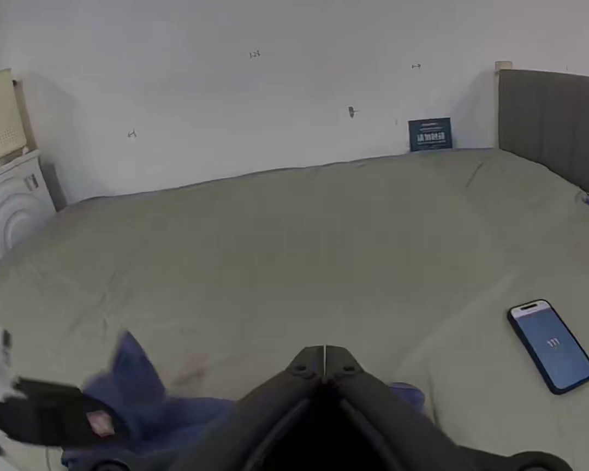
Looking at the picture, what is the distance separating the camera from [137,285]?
618 millimetres

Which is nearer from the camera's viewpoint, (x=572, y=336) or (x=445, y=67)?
(x=572, y=336)

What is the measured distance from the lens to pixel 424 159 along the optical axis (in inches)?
39.17

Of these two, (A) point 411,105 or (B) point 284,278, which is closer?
(B) point 284,278

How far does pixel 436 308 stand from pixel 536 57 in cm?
125.8

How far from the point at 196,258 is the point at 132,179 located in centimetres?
96.7

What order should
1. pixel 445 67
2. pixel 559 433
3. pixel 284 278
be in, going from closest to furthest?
pixel 559 433 < pixel 284 278 < pixel 445 67

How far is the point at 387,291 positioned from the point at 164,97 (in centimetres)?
120.9

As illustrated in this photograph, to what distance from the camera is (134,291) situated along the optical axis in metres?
0.60

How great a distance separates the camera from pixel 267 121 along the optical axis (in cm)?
118.8

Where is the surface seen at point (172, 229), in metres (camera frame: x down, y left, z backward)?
(-0.014, 0.352, -0.858)

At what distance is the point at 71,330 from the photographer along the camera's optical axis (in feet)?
1.68

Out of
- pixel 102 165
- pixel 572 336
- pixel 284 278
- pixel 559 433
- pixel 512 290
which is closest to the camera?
pixel 559 433

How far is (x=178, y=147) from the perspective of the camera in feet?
4.20

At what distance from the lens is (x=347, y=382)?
3.33 inches

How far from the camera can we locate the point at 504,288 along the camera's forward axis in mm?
404

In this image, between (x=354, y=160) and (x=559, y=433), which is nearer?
(x=559, y=433)

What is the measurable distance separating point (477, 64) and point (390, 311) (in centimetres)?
110.7

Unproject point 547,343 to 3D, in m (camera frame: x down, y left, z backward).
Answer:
(0.149, -0.322, -0.297)

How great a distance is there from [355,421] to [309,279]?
0.47m

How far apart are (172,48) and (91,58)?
46.2 centimetres

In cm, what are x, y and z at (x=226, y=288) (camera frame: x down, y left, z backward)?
(9.9, 12.6, -56.3)

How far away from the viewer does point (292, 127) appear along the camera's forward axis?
1.19 m
